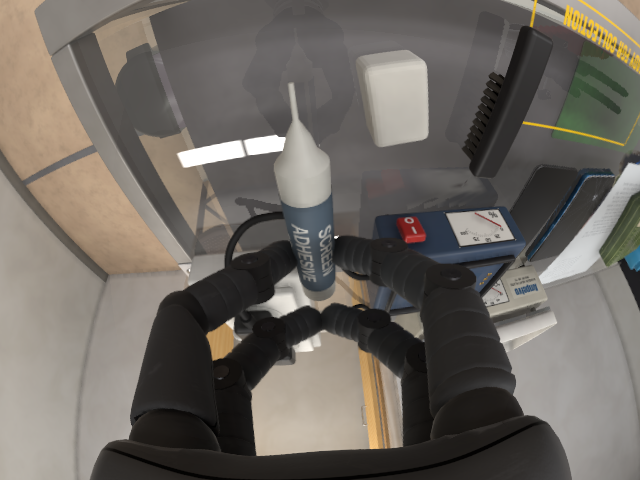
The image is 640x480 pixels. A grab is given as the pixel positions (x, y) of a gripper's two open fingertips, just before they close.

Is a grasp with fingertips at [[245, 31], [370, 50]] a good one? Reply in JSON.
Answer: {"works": false, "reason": "finger_hits_object"}

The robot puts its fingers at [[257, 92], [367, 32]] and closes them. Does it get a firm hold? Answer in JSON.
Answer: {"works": false, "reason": "slips"}

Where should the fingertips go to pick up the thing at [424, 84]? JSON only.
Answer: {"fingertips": [[334, 116], [435, 67]]}

